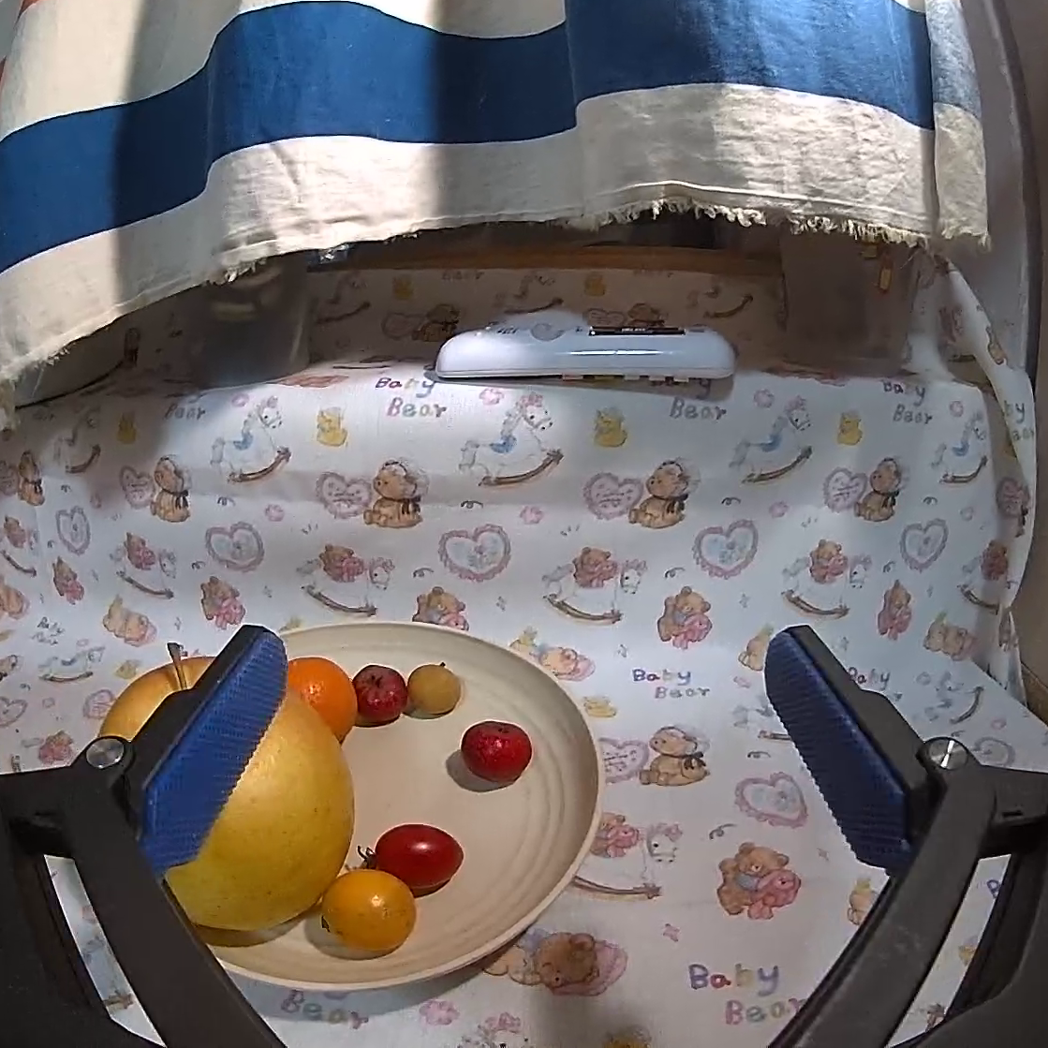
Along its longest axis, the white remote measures 13.4 cm.
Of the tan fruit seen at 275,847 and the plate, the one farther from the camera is the plate.
